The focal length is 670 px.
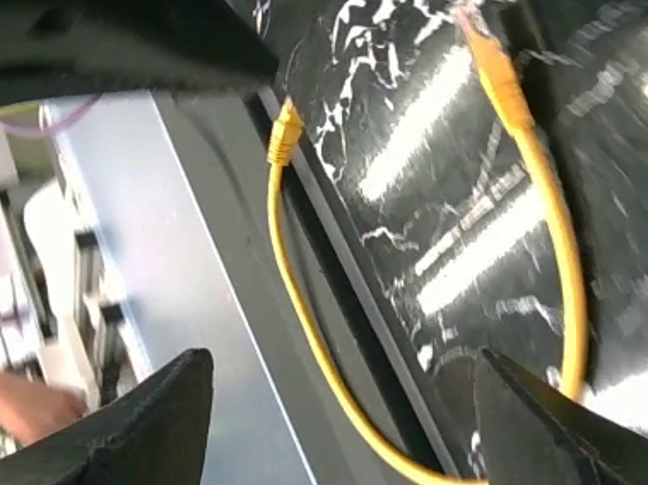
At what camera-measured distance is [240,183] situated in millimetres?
420

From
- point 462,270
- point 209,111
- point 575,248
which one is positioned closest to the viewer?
point 575,248

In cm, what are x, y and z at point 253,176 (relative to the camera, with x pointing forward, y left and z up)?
(40.0, 4.1, 3.8)

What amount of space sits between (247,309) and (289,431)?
8.6 cm

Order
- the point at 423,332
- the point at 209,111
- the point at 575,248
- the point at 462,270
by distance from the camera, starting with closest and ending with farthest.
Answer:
1. the point at 575,248
2. the point at 462,270
3. the point at 423,332
4. the point at 209,111

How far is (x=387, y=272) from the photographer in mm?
302

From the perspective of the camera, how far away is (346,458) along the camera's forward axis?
1.231 ft

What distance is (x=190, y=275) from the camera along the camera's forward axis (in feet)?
1.81

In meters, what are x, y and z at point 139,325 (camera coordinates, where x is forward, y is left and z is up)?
(0.770, 0.211, -0.095)

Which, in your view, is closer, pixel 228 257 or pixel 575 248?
pixel 575 248

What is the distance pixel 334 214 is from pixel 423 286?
0.07 meters

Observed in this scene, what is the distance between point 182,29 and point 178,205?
37.8 cm

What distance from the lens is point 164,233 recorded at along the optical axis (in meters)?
0.59

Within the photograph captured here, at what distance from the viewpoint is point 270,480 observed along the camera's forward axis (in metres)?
0.49

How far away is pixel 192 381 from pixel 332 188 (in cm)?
20.9

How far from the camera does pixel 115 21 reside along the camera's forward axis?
0.482ft

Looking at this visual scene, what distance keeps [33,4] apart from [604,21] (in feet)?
0.47

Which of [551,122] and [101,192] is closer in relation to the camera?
[551,122]

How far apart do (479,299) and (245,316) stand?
9.41 inches

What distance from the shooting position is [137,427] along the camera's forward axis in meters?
0.10

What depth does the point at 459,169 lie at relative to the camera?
0.25m

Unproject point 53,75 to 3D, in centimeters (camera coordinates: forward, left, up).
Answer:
(15.7, 6.2, 3.8)

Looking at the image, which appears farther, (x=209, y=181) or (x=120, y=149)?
(x=120, y=149)
